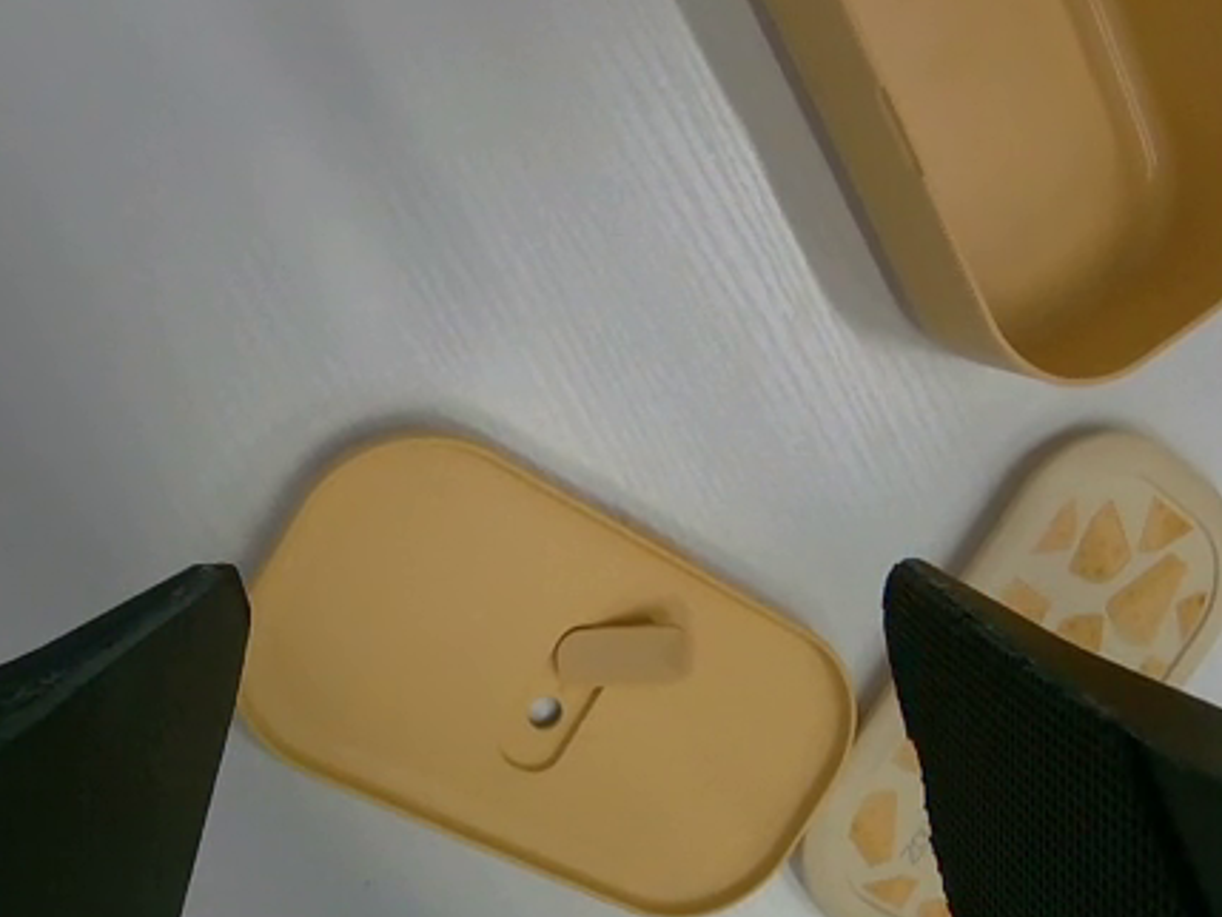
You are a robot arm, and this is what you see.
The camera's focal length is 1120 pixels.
- the orange lid at [479, 653] est. width (m): 0.100
- the orange lid at [479, 653] depth from viewpoint (m): 0.311
